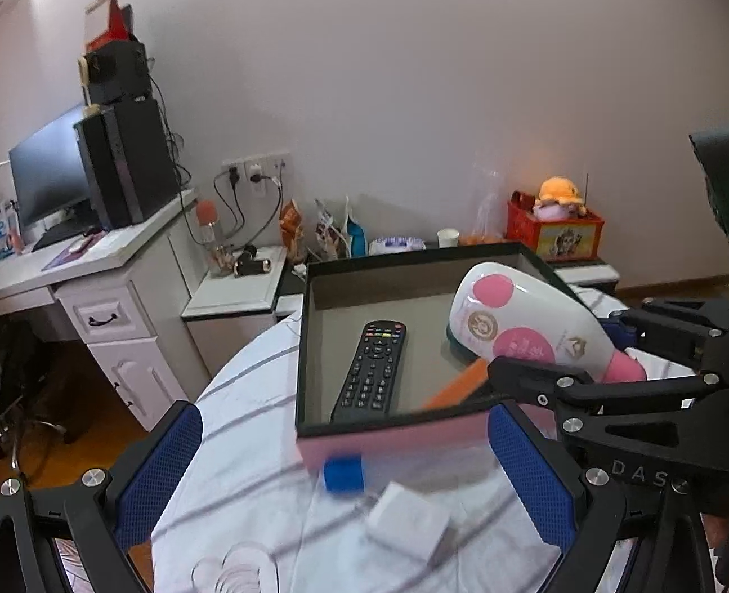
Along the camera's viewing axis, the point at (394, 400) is 0.29 meters out.
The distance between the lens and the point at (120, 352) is 0.81 meters.
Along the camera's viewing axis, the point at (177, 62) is 0.85 meters out.
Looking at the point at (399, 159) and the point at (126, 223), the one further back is the point at (399, 159).
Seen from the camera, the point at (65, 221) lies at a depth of 1.00 meters.
